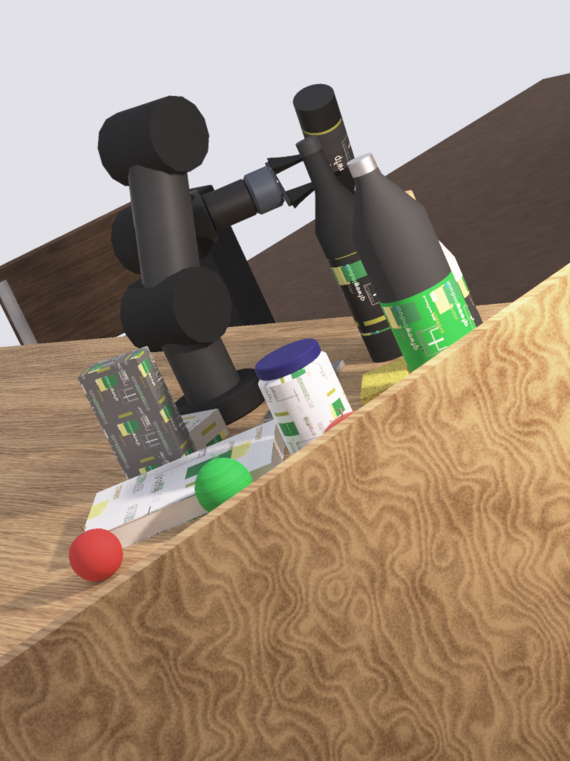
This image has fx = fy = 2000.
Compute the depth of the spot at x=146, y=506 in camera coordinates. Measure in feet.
7.7 ft

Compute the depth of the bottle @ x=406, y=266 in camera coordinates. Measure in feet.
7.2 ft

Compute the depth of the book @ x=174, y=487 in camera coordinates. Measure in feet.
7.8 ft

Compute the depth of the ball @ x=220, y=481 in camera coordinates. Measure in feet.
7.4 ft

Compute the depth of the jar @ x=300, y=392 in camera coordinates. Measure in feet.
7.3 ft

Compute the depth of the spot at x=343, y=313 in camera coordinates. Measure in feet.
20.6 ft

